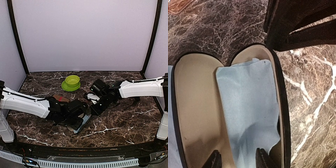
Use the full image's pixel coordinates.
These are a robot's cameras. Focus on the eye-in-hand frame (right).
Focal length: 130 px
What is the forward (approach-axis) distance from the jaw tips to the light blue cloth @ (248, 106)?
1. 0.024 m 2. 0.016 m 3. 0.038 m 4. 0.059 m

3

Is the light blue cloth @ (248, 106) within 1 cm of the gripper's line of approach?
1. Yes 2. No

2

